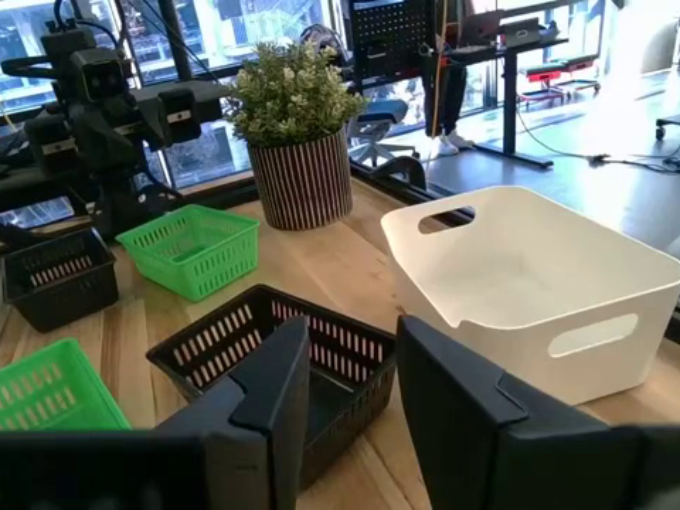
Operator: What's the camera depth reading for the point at [344, 106]?
(A) 57.7 centimetres (B) 30.2 centimetres
Robot: A
Operator: The point at [24, 404] is how far from the camera?
(A) 66.0 centimetres (B) 32.6 centimetres
Robot: B
Operator: For the point at [101, 53] and the point at [435, 74], whose distance to the camera is larger?
(A) the point at [435, 74] (B) the point at [101, 53]
Robot: A
Operator: Tell me the distance from the viewpoint to the point at [281, 201].
(A) 29.6 centimetres (B) 61.6 centimetres
Robot: B
Operator: Is it the point at [437, 88] or the point at [614, 34] that's farther from the camera?
(A) the point at [437, 88] (B) the point at [614, 34]
Robot: B
Operator: distance from the point at [614, 34] to the point at [281, 201]?
(A) 274.7 centimetres (B) 1364.7 centimetres (C) 468.7 centimetres (D) 799.8 centimetres
Robot: C
Operator: How far is the point at [24, 404] from the point at [435, 74]?
(A) 167.8 centimetres (B) 60.4 centimetres (C) 100.7 centimetres (D) 279.5 centimetres
Robot: D
